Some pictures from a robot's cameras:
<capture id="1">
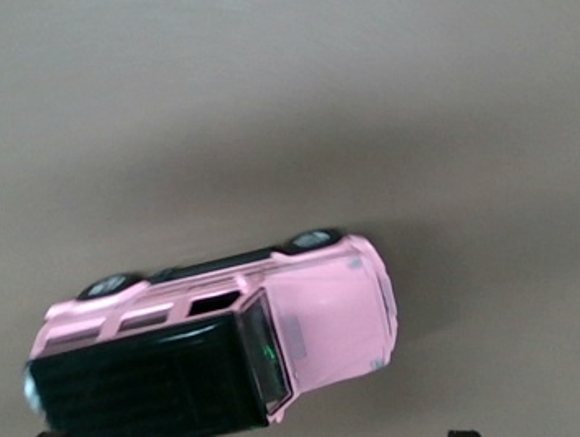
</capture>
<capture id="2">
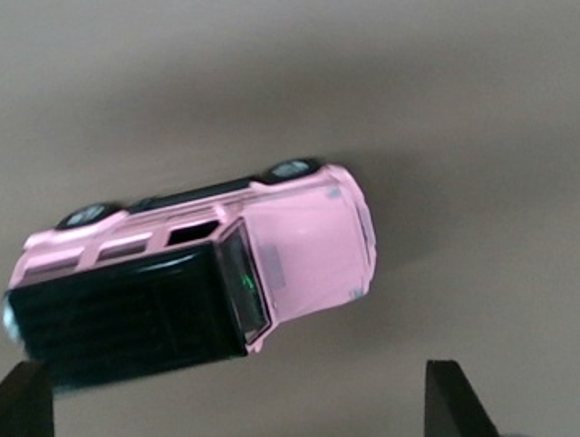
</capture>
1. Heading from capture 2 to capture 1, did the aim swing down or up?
Up
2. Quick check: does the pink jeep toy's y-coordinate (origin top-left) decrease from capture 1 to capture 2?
Yes
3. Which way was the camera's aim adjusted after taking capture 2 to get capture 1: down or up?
Up
